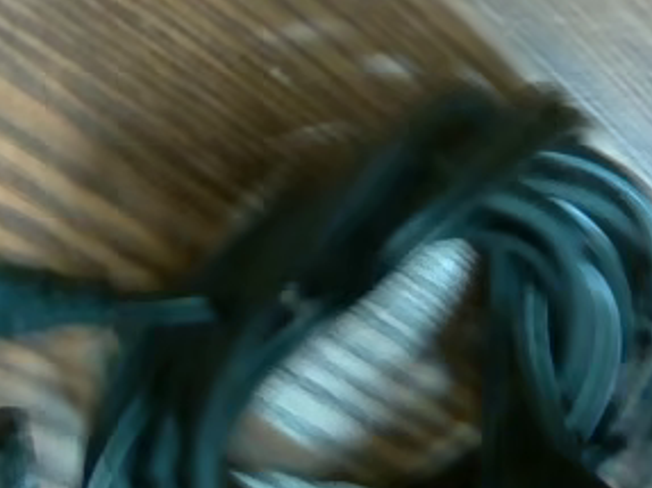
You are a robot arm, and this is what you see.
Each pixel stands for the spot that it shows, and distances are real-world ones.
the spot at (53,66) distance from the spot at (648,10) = 86 millimetres.
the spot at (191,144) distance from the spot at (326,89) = 20 millimetres.
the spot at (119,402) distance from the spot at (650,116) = 94 millimetres.
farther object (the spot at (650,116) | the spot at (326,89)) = The spot at (650,116).
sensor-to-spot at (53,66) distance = 87 millimetres.
